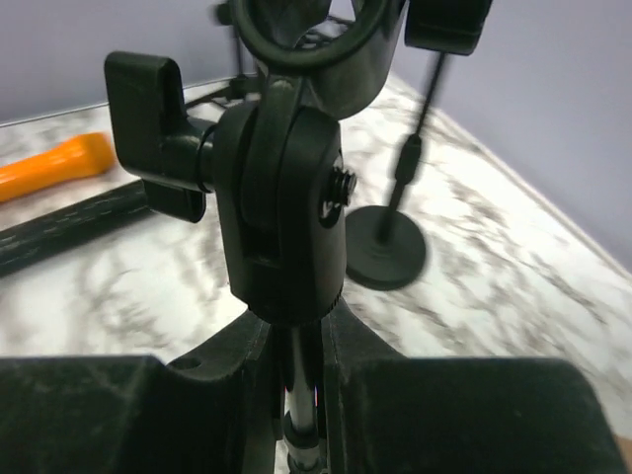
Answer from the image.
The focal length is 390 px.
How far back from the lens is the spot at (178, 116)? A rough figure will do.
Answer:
7 centimeters
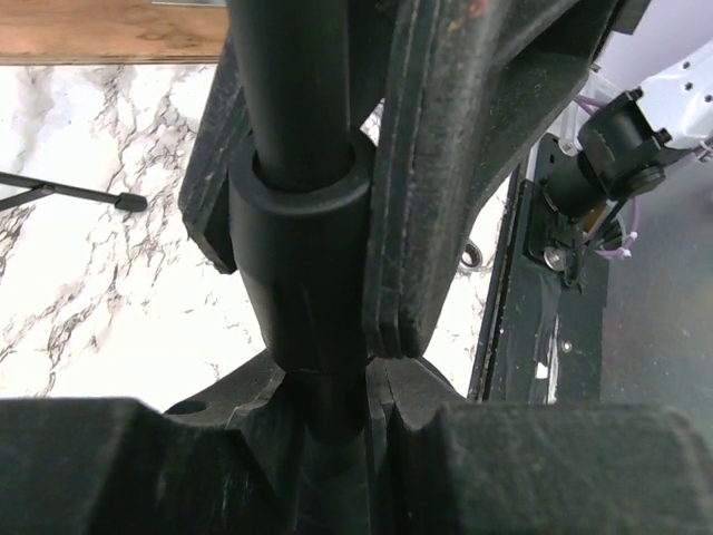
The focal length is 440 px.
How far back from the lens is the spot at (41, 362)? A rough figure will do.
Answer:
28 centimeters
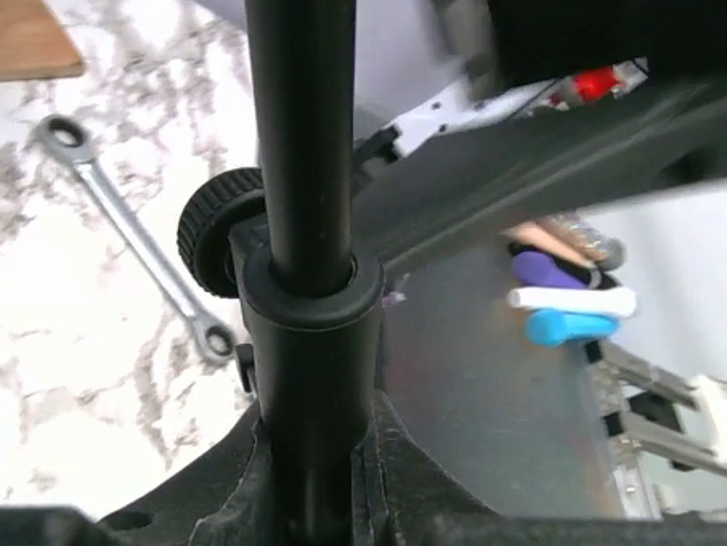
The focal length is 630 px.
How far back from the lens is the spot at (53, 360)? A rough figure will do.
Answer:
40 centimeters
